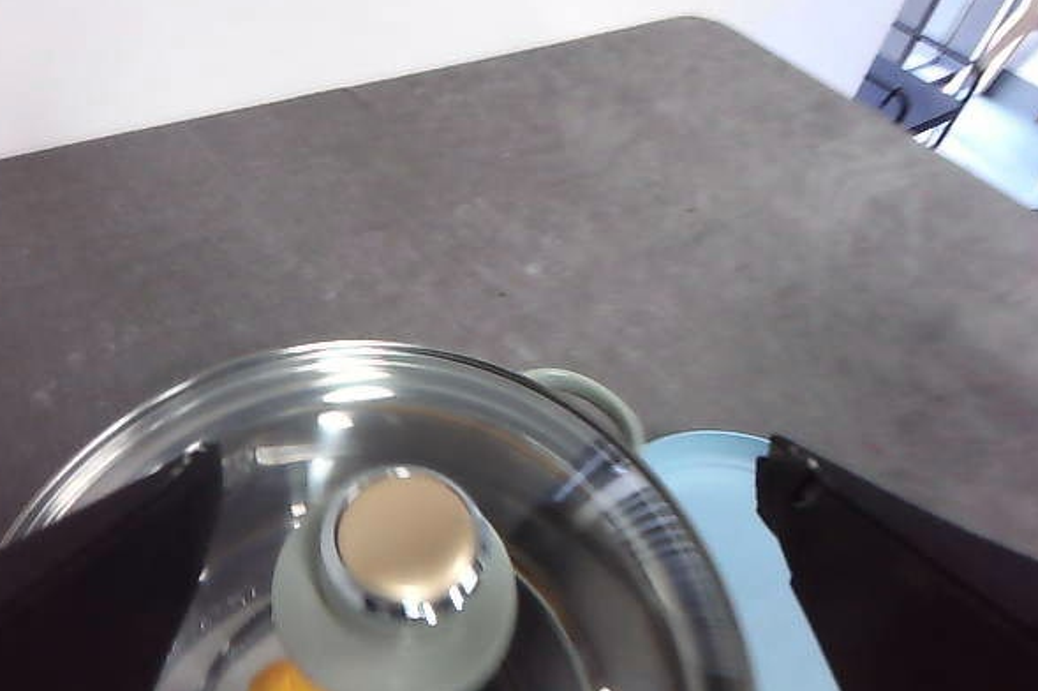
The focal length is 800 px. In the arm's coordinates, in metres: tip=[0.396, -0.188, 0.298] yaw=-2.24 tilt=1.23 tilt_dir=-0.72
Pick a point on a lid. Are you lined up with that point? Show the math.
Lid: at (393, 568)
Spot straight below the gripper: below the picture
Error right in the picture ≈ -0.014 m
Error up in the picture ≈ 0.034 m
Picture right, in the arm's axes = (cos(yaw), sin(yaw)) = (cos(-2.24), sin(-2.24)) = (-0.620, -0.784)
Picture up, in the arm's axes = (-sin(yaw), cos(yaw)) = (0.784, -0.620)
Move = error right * picture right + error up * picture up = -0.014 * (-0.620, -0.784) + 0.034 * (0.784, -0.620) = (0.035, -0.010) m
Goal = tip + move = (0.396, -0.188) + (0.035, -0.010) = (0.431, -0.198) m
Distance to move = sqrt(0.035^2 + (-0.010)^2) = 0.036 m
Lined up (within 0.02 m)? 0.036 >= 0.02, so no
